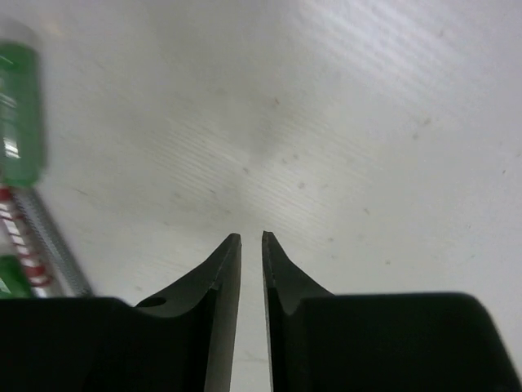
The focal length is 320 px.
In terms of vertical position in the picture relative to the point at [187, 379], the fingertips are further up.
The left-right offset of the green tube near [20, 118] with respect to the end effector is 0.115 m left.
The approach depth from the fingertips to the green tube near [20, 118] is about 0.052 m.
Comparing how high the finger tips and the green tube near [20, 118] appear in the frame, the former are lower.
